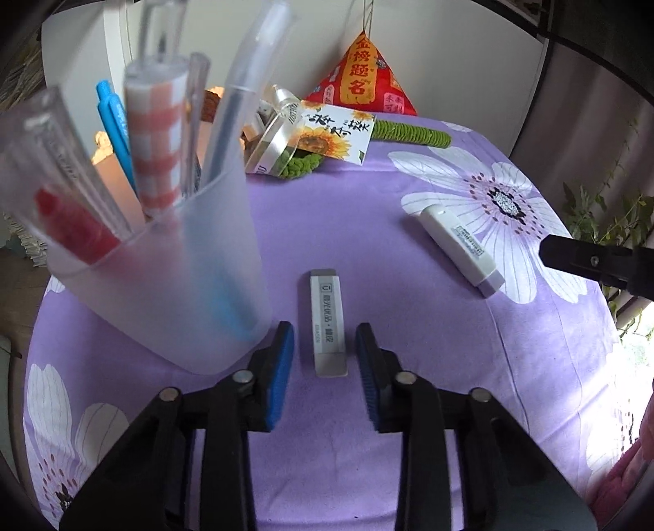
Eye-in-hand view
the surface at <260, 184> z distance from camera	0.200 m
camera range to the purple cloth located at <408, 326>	0.134 m
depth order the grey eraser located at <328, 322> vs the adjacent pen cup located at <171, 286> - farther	The grey eraser
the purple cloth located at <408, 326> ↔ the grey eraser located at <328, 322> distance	0.047 m
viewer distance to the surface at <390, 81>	0.334 m
